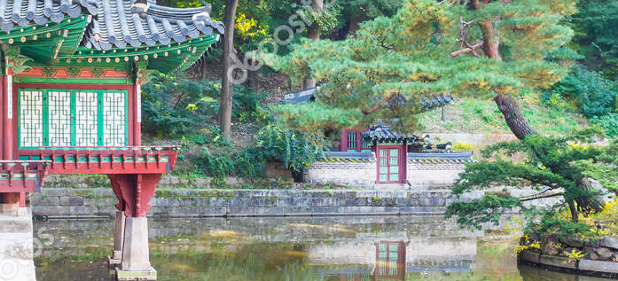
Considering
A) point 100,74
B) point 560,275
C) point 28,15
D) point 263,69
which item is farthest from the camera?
point 263,69

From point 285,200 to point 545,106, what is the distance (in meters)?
16.4

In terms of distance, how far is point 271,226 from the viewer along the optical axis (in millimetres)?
20382

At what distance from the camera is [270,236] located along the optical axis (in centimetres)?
1855

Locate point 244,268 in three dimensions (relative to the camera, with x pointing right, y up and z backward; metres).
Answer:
(-1.20, -2.33, -14.00)

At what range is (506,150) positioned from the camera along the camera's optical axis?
48.8ft

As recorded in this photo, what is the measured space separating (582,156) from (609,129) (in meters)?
20.2

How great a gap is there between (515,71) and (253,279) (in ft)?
19.5

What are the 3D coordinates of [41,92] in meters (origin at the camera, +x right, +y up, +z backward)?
(-3.91, 0.70, -10.88)

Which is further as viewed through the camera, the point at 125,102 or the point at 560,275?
the point at 560,275

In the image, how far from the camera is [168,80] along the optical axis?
1046 inches

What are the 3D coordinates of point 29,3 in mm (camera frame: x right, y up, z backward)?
(-3662, 1787, -9746)

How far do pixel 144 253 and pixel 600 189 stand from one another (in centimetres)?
946

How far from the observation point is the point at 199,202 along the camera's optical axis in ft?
72.1

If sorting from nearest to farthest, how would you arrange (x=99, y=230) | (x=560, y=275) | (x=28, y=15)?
(x=28, y=15) < (x=560, y=275) < (x=99, y=230)

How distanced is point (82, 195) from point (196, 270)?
28.2 ft

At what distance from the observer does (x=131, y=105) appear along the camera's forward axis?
11.3 metres

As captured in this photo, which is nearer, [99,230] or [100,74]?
[100,74]

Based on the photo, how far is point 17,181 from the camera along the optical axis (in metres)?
9.90

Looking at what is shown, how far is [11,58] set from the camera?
10.0 metres

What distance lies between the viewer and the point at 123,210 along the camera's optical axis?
11.7 metres

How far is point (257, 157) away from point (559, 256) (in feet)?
38.3

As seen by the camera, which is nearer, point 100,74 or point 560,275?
point 100,74
